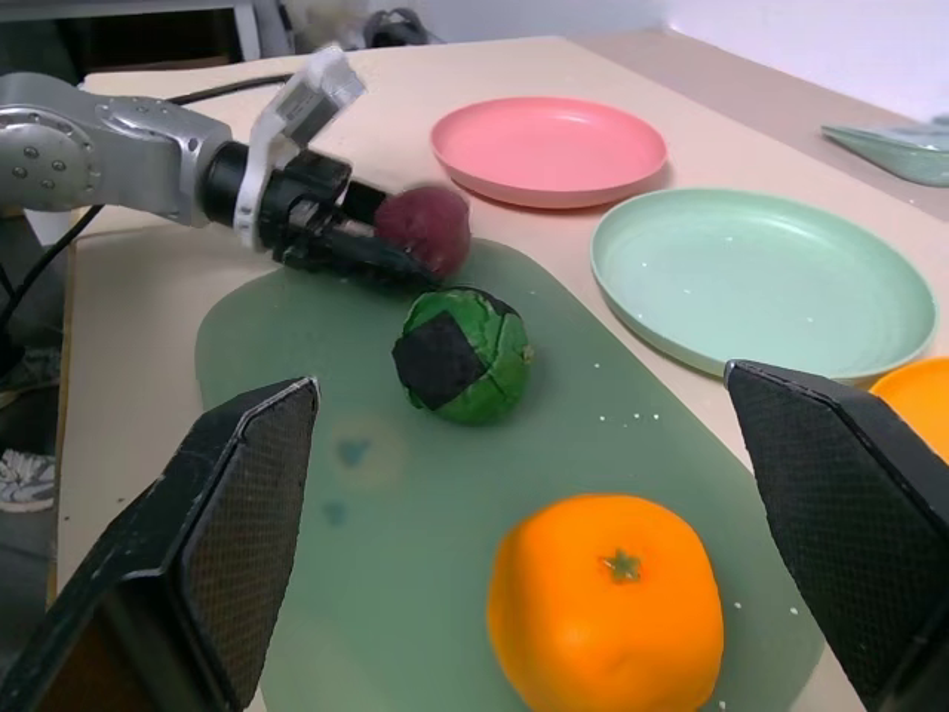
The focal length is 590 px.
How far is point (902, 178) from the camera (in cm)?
49.3
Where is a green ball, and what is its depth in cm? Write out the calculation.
Pixel: (463, 355)
Opposite edges: (402, 330), (526, 379)
Apparent span = sqrt((526 - 402)^2 + (379 - 330)^2) = 133 px
Real span: about 5.8 cm
Distance from the camera = focal length * real span / apparent span = 590 * 5.8 / 133 = 25.7 cm
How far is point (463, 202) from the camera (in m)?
0.342
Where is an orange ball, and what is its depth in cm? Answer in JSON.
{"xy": [604, 607], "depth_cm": 15.3}
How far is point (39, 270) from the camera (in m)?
0.368
